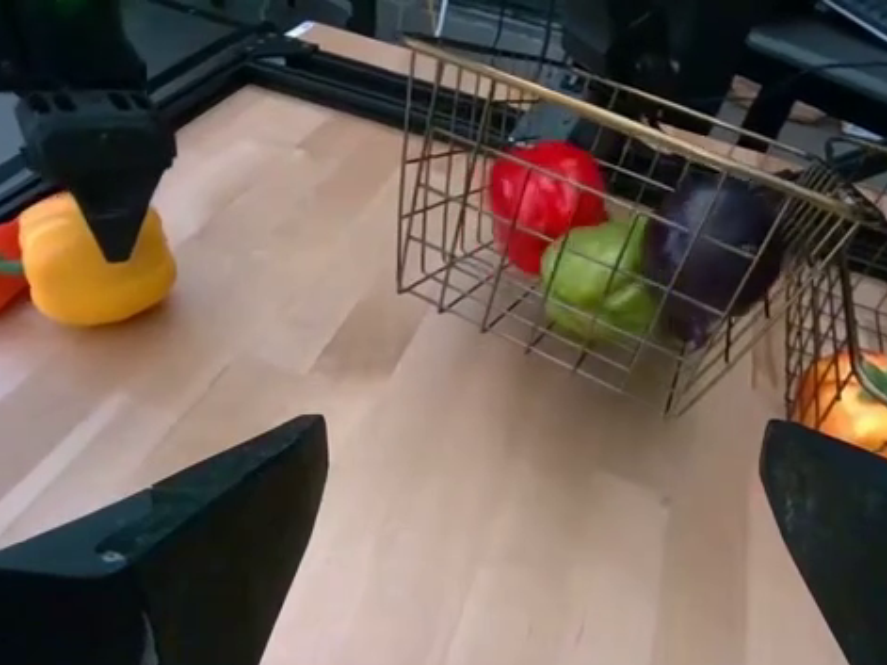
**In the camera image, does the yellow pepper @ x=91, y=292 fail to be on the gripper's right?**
yes

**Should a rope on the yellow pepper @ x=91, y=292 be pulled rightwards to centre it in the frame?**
yes

